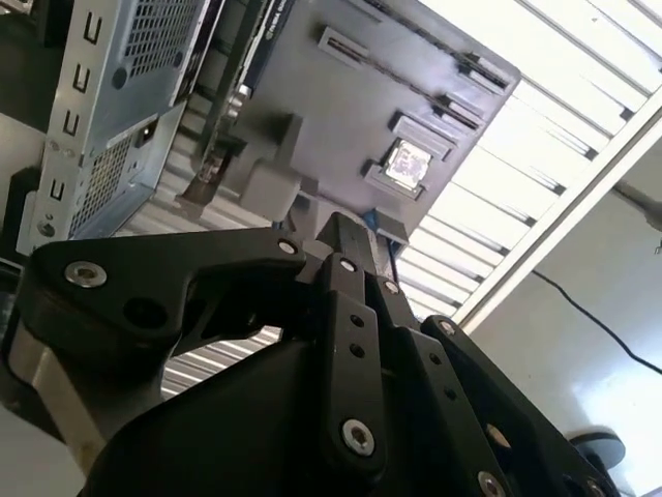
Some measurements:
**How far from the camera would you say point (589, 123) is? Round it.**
35 cm

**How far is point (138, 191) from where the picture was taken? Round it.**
36 cm

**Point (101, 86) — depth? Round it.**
18 cm

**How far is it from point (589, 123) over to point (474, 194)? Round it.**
11 cm

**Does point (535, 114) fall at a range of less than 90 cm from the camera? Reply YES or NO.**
YES

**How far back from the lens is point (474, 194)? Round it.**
39 cm

